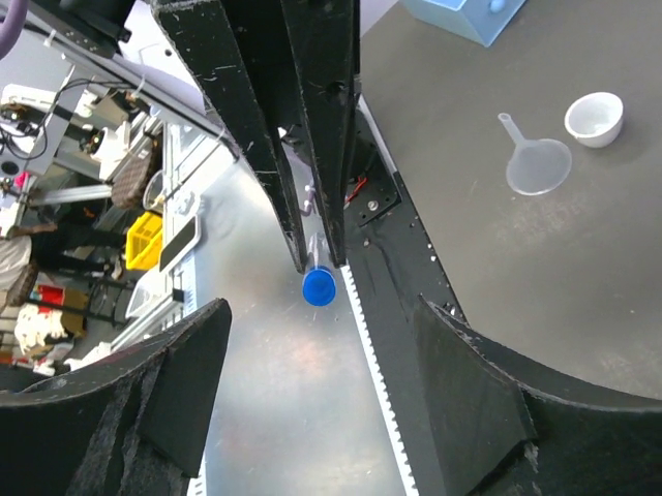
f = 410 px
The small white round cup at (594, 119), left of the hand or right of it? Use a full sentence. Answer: With the gripper as reference, the small white round cup at (594, 119) sits to the right.
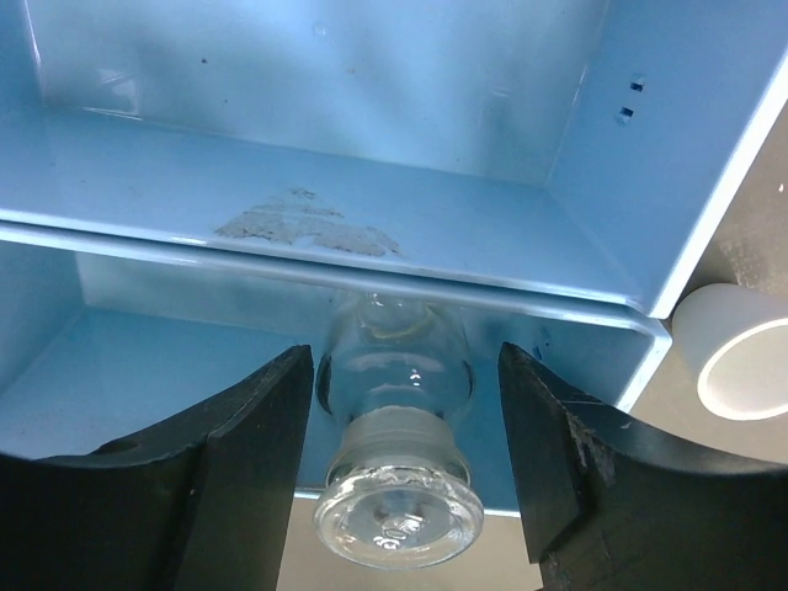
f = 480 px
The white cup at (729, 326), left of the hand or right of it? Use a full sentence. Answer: With the gripper as reference, the white cup at (729, 326) sits to the right.
